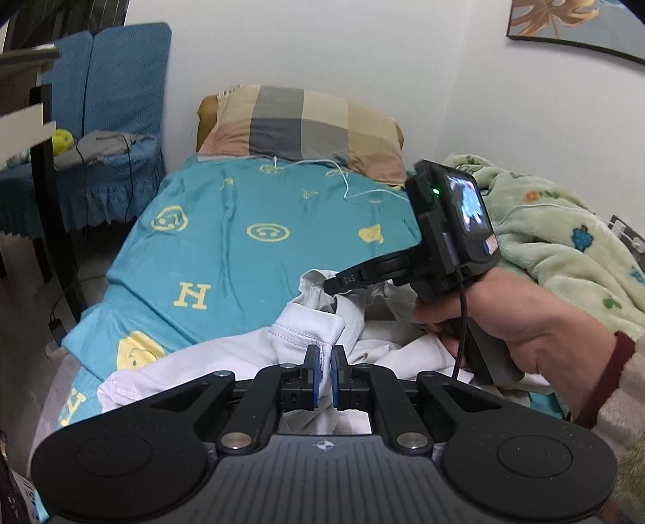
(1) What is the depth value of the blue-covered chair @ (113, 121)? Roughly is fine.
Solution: Approximately 86 centimeters.
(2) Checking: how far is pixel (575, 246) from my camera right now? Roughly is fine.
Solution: Approximately 40 centimeters.
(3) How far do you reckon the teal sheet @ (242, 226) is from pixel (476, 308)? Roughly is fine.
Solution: Approximately 42 centimeters.
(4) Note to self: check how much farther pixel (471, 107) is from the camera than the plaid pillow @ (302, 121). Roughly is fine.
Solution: Approximately 16 centimeters.
